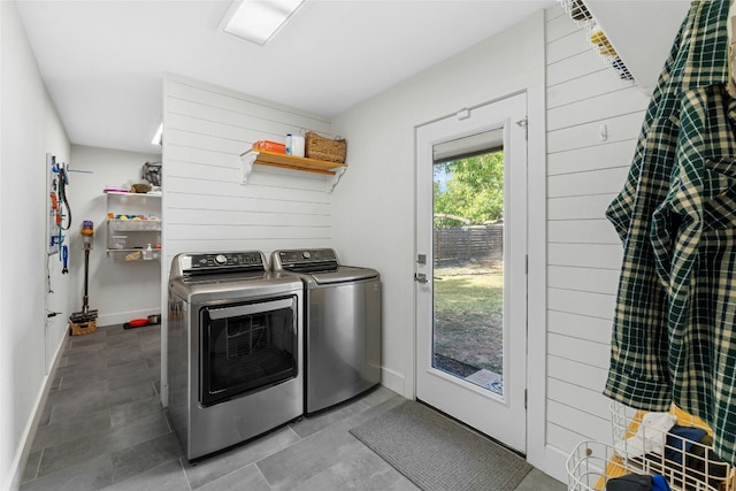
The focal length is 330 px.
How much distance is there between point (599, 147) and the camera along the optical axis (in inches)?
64.1

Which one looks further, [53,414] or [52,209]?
[52,209]

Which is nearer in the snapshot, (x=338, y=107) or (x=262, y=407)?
(x=262, y=407)

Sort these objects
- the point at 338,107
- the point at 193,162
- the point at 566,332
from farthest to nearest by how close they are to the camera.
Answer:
1. the point at 338,107
2. the point at 193,162
3. the point at 566,332

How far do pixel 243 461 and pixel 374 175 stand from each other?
2.23 m

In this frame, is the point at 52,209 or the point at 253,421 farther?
the point at 52,209

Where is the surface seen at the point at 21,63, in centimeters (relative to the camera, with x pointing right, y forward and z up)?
(-194, 187, 102)

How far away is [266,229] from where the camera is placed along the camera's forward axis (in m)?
2.99

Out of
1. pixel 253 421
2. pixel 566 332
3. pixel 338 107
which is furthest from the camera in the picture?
pixel 338 107

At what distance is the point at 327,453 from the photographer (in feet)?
6.43

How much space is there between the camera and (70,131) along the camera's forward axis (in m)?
3.95

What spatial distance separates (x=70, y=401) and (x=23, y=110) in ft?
6.79

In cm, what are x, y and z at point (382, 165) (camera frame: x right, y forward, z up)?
(12, 282, 68)

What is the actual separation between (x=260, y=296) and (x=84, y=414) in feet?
5.33

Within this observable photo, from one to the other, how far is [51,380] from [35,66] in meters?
2.47

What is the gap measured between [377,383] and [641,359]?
2344mm

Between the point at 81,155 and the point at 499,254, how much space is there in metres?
5.44

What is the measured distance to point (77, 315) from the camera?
167 inches

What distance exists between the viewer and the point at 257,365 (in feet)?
6.91

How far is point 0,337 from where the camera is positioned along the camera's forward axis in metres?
1.49

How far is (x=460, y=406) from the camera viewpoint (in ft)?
7.36

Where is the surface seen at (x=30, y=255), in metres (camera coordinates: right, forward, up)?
(-2.15, 2.13, -0.07)

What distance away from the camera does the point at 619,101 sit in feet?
5.16
